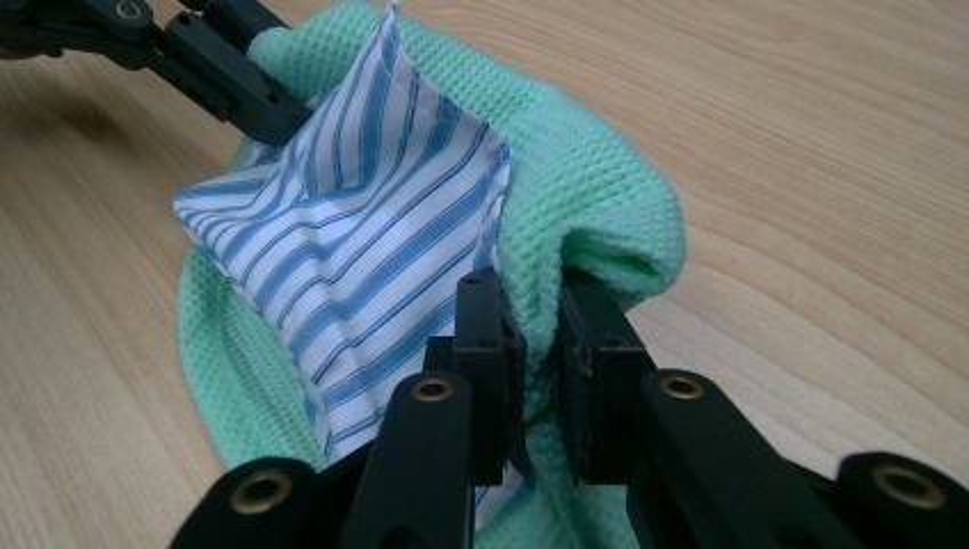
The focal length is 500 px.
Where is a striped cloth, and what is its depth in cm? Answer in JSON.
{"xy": [343, 229], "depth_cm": 12.4}
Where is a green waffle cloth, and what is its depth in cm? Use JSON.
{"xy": [590, 213], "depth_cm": 9.2}
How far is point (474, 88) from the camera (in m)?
0.125
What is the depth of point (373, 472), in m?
0.054
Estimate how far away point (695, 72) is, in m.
0.204
